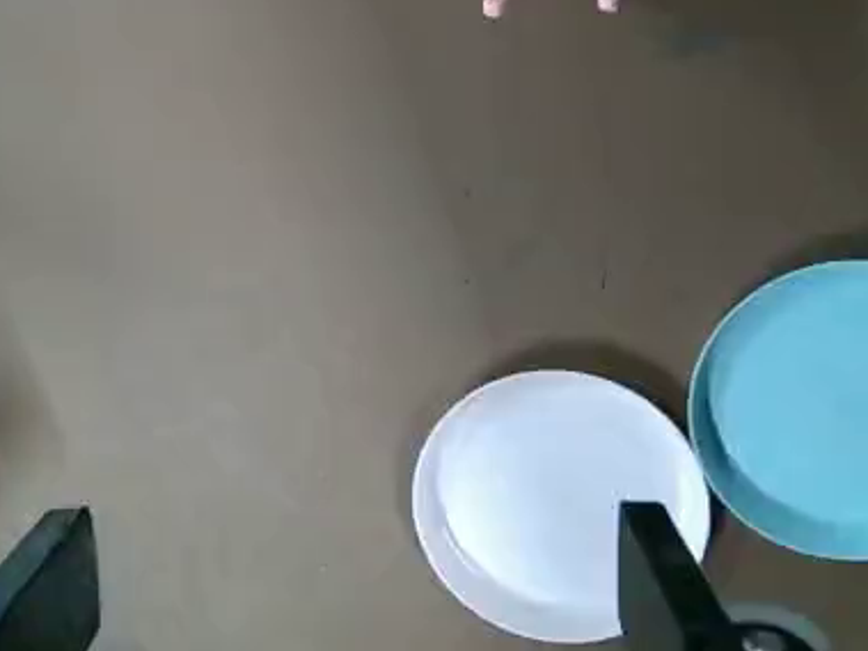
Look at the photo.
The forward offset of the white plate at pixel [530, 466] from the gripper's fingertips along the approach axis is 39.6 centimeters.
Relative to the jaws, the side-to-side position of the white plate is 8.2 centimeters right.
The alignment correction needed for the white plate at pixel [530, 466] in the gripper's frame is 8.2 centimeters right and 16.2 centimeters down.
